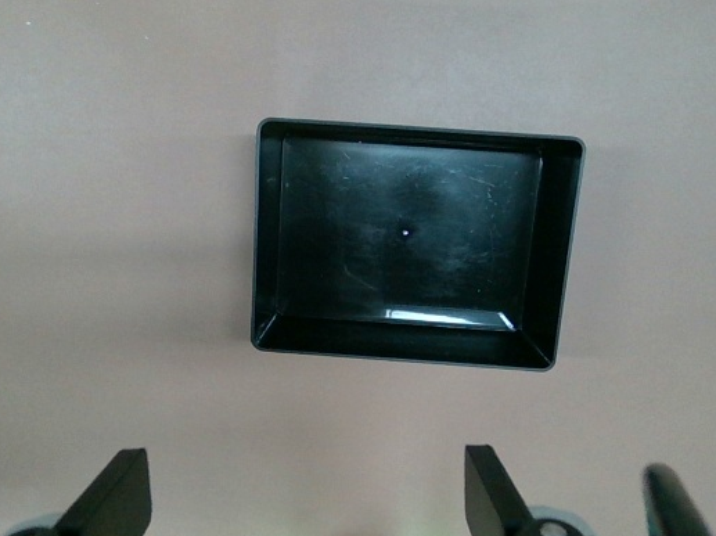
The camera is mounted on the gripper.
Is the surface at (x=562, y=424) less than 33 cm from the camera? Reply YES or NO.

NO.

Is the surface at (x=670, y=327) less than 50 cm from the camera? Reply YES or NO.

NO.

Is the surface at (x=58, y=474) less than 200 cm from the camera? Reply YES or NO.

YES.

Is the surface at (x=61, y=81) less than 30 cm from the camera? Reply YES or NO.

NO.

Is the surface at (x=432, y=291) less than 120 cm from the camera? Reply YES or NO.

YES.

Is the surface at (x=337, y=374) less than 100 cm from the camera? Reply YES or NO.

YES.

